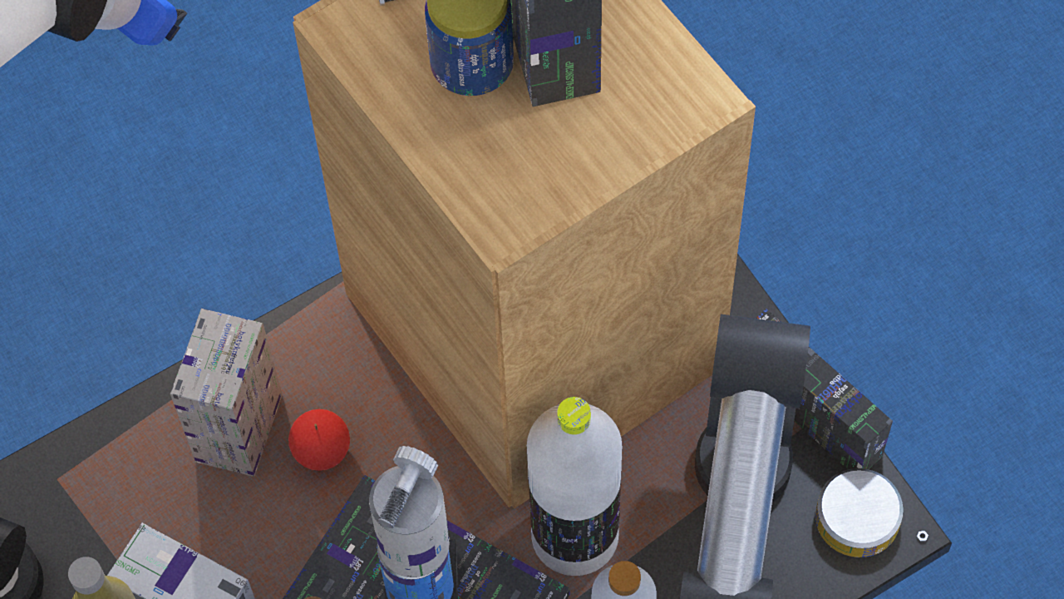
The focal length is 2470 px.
Q: Estimate the distance that separates the bottle seen at column 574, row 487 and the can seen at column 859, row 512. (Unit: m) Leave out the unit.
A: 0.35
Q: the can seen at column 859, row 512 further than 4 metres from cam
A: No
Q: How much distance separates the camera from the box seen at column 227, row 392 in m? Leave out the unit.
A: 2.37
Q: The bottle seen at column 574, row 487 — depth in m? Leave out the unit.
A: 2.25
Q: Depth of the bolt seen at column 406, row 481 from the viewer in m? Leave out the unit.
A: 2.17
Q: By how much does the camera's distance to the spot at column 331, row 457 exceed its distance to the spot at column 427, row 167 in m? Leave out the unit.
A: 0.42
